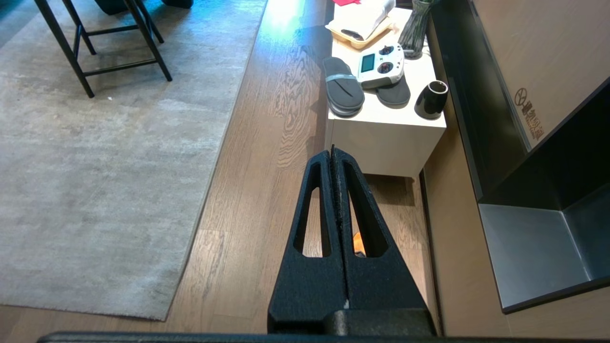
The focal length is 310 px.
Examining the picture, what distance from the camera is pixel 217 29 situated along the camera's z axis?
6.290 feet

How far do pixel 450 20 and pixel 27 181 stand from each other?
1.838 metres

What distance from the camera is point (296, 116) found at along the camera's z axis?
4.988 ft

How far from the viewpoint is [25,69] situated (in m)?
1.669

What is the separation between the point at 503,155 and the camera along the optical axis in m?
0.768

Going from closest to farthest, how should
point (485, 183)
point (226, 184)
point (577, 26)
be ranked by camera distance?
point (577, 26) < point (485, 183) < point (226, 184)

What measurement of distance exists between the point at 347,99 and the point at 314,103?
0.624m

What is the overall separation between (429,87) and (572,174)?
0.431 meters

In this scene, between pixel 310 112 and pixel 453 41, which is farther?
pixel 310 112

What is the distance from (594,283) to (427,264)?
607 millimetres

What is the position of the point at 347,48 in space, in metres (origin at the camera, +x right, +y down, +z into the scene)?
(0.173, -0.474, 1.166)

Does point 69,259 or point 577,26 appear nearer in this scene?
point 577,26

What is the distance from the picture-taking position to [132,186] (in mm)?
1278

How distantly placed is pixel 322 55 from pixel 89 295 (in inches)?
62.35

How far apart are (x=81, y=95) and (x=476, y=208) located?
6.124 ft

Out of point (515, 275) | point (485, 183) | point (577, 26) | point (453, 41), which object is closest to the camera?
point (577, 26)

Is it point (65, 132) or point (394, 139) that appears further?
point (65, 132)

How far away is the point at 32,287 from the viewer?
1.051 meters

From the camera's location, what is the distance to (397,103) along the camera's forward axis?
996 mm

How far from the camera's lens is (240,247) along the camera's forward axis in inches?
44.95

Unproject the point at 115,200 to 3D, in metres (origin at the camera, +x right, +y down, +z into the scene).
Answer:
(-0.770, 0.120, 1.240)

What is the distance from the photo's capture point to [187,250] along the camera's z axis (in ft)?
3.698

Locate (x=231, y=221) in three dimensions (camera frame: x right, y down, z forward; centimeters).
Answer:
(-28.1, 19.8, 120.0)
